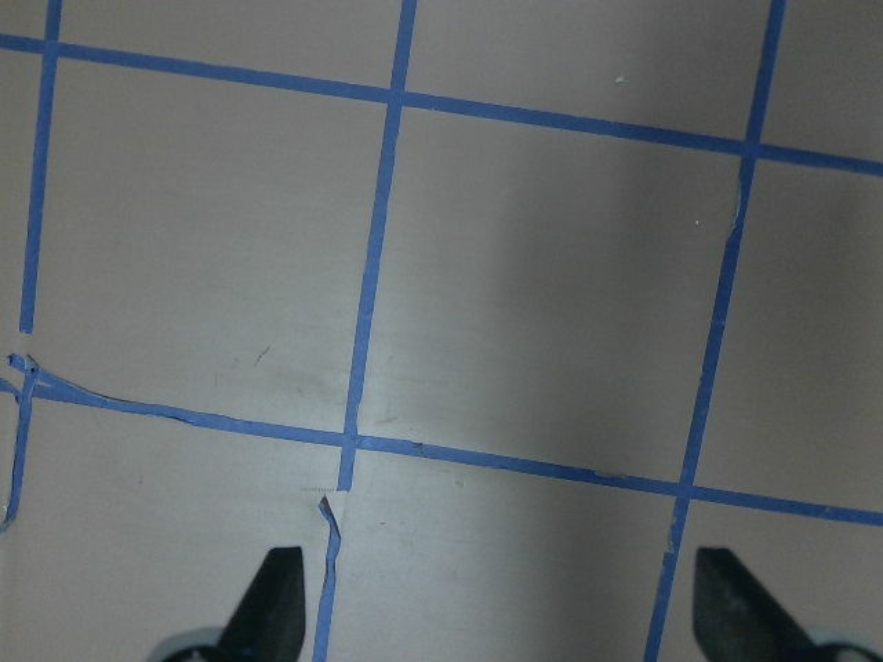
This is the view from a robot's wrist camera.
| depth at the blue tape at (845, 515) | 45 cm. |
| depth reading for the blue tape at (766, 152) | 43 cm. |
